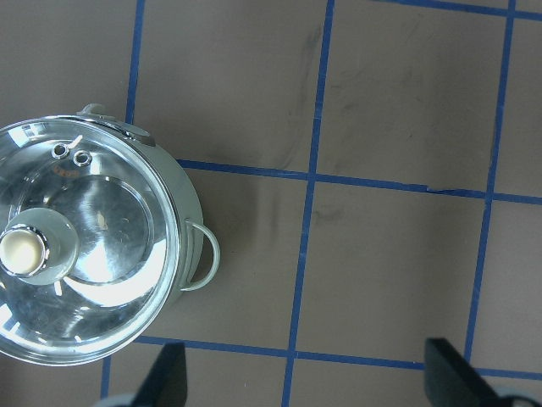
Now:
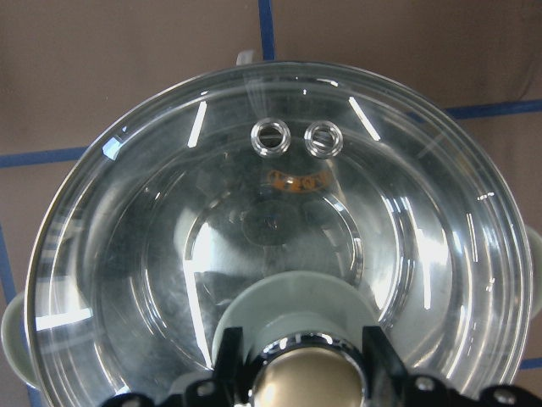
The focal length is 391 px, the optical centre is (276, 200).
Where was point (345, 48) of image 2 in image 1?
[177, 117]
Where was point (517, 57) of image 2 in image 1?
[283, 143]
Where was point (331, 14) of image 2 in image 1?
[171, 96]
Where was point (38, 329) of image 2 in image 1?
out of view
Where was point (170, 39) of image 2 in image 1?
[73, 92]
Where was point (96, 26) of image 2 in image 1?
[31, 76]
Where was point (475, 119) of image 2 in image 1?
[253, 176]
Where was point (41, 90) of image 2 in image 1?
out of view
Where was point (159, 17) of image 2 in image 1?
[69, 78]
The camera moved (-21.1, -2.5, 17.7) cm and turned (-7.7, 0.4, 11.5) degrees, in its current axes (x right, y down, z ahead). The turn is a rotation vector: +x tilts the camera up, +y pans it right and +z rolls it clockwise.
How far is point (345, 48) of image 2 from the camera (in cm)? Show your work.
In image 1: (177, 117)
Lens distortion: small
With the camera's turn undone = (177, 117) rotated by (7.7, -0.4, -11.5) degrees = (150, 83)
Shift in x = 150 - 345 = -195 px
Pixels from centre = 150 - 276 = -126 px
Depth = (focal length × move right - pixels from centre × move ahead) / shift = (391 × (-21.1) - (-126) × 17.7) / (-195) = (-8250.1 - (-2230.2)) / (-195) = -6019.9 / (-195) = 30.9 cm
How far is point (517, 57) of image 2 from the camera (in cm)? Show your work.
In image 1: (283, 143)
Lens distortion: small
With the camera's turn undone = (283, 143) rotated by (7.7, -0.4, -11.5) degrees = (263, 88)
Shift in x = 263 - 517 = -254 px
Pixels from centre = 263 - 276 = -13 px
Depth = (focal length × move right - pixels from centre × move ahead) / shift = (391 × (-21.1) - (-13) × 17.7) / (-254) = (-8250.1 - (-230.1)) / (-254) = -8020 / (-254) = 31.6 cm
